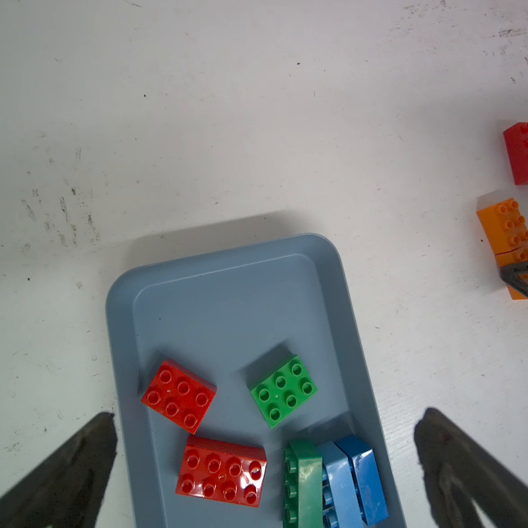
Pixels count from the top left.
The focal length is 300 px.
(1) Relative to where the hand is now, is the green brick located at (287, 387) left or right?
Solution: From what I can see, right.
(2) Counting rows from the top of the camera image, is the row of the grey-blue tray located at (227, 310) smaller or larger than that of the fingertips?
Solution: The row number is smaller for the grey-blue tray located at (227, 310).
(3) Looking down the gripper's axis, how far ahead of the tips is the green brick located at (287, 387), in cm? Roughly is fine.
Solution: That'd be 11 centimetres.
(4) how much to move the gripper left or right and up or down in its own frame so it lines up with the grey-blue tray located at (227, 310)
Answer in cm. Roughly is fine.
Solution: Move the gripper 4 centimetres left and 8 centimetres down.
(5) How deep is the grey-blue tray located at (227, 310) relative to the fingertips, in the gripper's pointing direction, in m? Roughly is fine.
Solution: 0.16 metres ahead.
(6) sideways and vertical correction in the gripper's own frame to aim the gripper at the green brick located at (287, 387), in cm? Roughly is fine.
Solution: The alignment correction needed for the green brick located at (287, 387) in the tool frame is 2 centimetres right and 12 centimetres down.
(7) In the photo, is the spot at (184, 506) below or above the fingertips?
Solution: In the photo, the spot at (184, 506) is below the fingertips.
